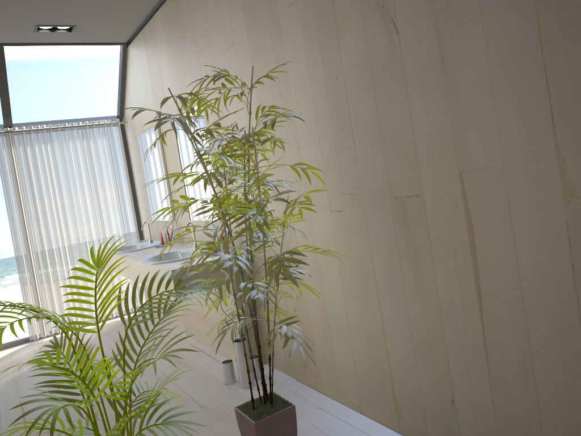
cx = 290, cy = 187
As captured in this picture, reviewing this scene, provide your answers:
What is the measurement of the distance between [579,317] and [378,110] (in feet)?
3.43

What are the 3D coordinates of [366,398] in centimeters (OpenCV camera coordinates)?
(38, 104, 247)

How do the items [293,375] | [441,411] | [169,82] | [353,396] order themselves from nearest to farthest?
[441,411]
[353,396]
[293,375]
[169,82]

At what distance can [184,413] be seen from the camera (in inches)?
73.4

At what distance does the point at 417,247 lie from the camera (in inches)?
79.6

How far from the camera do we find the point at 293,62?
8.40ft

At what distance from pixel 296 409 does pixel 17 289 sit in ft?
44.6

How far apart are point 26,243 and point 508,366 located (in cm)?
457

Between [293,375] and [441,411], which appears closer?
[441,411]

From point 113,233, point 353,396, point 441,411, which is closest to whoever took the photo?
point 441,411

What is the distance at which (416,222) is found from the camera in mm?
2001

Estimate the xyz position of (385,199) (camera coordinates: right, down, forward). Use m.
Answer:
(0.40, 0.05, 2.14)

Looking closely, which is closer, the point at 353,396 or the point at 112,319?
the point at 353,396

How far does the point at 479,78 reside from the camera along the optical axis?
166 centimetres

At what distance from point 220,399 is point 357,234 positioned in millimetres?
1402

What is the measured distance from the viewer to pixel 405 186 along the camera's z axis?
2024 mm

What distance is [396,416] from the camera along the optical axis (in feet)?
7.54

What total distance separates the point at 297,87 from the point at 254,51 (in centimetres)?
47

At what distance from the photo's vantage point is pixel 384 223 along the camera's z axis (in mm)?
2166

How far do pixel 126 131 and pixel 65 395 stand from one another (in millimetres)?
2907

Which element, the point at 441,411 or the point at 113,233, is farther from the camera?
the point at 113,233

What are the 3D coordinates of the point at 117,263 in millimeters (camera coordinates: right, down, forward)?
(-1521, 665, 4409)

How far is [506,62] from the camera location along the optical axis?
5.15ft
